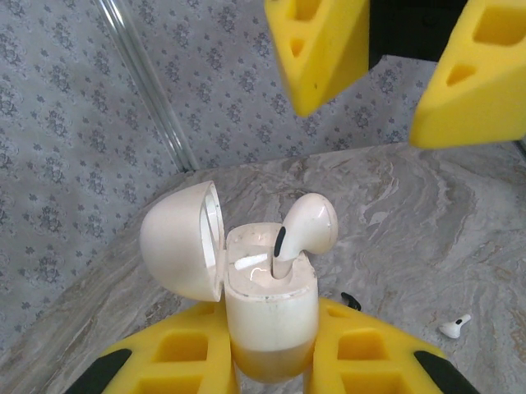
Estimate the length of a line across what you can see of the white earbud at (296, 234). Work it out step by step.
Real size ≈ 1.8 cm
Endpoints: (274, 248), (335, 211)
Apparent size = √((335 - 274)² + (248 - 211)²) = 71 px
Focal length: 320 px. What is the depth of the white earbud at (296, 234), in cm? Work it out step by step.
Distance = focal length · real size / apparent size = 320 · 1.8 / 71 = 8.1 cm
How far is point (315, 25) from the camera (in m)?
0.10
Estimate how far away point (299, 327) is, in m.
0.07
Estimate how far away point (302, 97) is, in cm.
9.9
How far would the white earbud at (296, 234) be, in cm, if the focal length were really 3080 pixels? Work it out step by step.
Distance = focal length · real size / apparent size = 3080 · 1.8 / 71 = 78.1 cm
